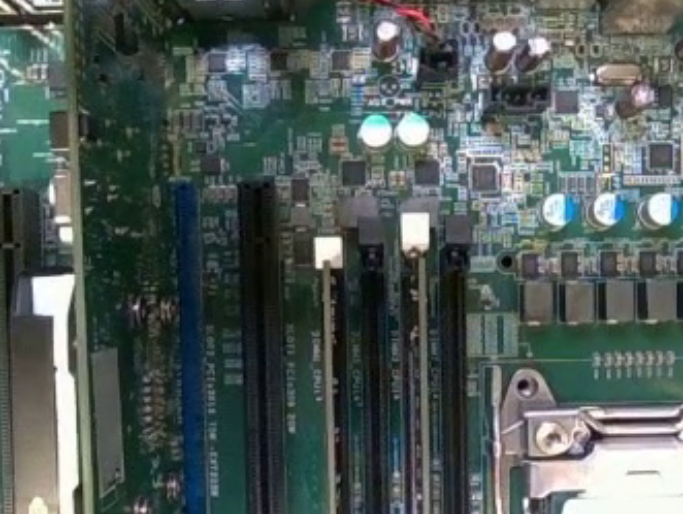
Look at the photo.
Q: Depth estimate for point (x=618, y=294), please. Use metres.
A: About 0.202m.
Q: How far into the scene is point (x=481, y=463), counting from the camera? Use metres.
A: About 0.204m.
Q: How far back from the lens is point (x=432, y=331)? Use metres.
A: About 0.205m.
Q: Judging from the image, how far is point (x=618, y=294) from point (x=141, y=290)? Use metres.
A: About 0.116m.
Q: Say whether point (x=574, y=124) is located less than 0.087m from the camera that shot this. Yes or no?
A: No.
Q: Which is the far one, point (x=141, y=290) or point (x=502, y=131)?
A: Point (x=502, y=131).
Q: Using depth, how far is point (x=432, y=331) from point (x=502, y=131)? Use metres.
A: About 0.055m.
Q: How far is point (x=498, y=232) from where the picture was taken? Use metres.
A: About 0.209m.
